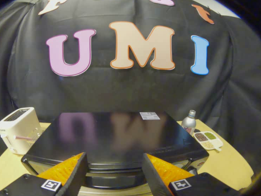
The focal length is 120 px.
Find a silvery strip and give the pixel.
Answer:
[115,192]

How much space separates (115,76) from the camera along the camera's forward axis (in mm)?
575

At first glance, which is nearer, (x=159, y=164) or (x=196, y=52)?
(x=159, y=164)

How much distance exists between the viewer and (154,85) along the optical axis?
617mm

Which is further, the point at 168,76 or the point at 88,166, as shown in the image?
the point at 168,76

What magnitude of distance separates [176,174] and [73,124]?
230 millimetres

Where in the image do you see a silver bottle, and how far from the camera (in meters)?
[189, 122], 0.407 meters

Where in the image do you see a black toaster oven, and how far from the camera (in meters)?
(115, 135), 0.205 meters

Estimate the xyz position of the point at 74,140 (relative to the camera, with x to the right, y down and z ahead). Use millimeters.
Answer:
(-100, 86, 176)

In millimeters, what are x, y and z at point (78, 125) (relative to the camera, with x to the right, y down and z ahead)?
(-114, 67, 228)

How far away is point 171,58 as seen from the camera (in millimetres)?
573

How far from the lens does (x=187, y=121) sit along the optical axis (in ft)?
1.348

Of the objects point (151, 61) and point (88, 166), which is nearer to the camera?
point (88, 166)

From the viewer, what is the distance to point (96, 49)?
1.687ft

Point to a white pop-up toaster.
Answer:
(18,129)

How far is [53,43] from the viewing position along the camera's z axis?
0.464 metres

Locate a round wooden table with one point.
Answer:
[228,167]

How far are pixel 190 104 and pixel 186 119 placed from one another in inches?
12.24

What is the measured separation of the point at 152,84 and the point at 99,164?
1.781ft

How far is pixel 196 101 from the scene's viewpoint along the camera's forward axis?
0.689 metres

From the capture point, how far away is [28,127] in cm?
30.1

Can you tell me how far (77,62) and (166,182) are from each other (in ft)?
2.031
